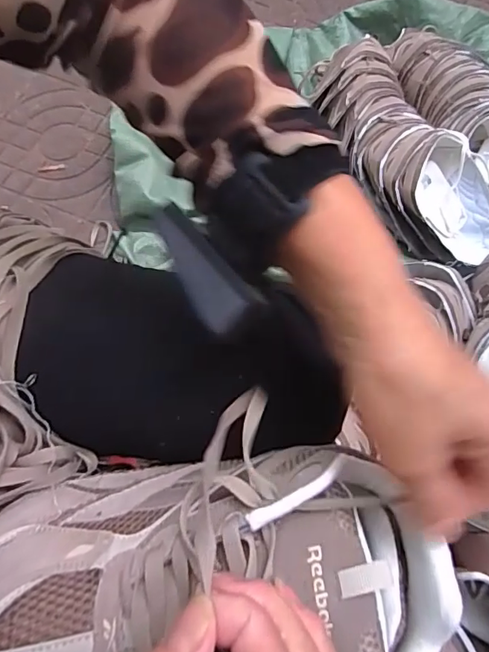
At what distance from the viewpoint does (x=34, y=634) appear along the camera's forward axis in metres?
0.247

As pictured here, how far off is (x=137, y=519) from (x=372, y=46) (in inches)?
30.51

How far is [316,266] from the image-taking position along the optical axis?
0.190 metres

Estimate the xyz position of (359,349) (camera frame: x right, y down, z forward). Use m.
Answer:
(0.049, 0.008, 0.190)

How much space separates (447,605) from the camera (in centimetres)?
24.2

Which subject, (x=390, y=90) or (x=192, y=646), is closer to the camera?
(x=192, y=646)

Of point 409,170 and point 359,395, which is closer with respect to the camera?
point 359,395

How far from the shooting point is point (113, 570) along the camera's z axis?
261mm

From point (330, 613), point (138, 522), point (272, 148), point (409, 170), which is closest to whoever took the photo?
point (272, 148)

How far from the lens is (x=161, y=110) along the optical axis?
195mm

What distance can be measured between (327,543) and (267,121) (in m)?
0.195

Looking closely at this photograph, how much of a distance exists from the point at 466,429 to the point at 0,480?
10.02 inches

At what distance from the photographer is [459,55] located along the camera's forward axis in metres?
0.703

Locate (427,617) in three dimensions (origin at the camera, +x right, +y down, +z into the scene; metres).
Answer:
(0.094, 0.139, 0.247)

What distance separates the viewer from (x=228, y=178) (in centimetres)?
19.0

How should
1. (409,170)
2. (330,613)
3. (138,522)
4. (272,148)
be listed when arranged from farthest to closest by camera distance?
(409,170) > (138,522) > (330,613) > (272,148)

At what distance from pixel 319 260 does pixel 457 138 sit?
24.93 inches

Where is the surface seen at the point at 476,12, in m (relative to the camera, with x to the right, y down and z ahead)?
(0.489, -0.661, 0.809)

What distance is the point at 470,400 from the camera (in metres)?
0.187

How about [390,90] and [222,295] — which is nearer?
[222,295]

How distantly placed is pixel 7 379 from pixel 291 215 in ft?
0.692

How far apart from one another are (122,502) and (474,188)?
68.2 centimetres

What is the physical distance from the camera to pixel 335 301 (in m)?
0.191
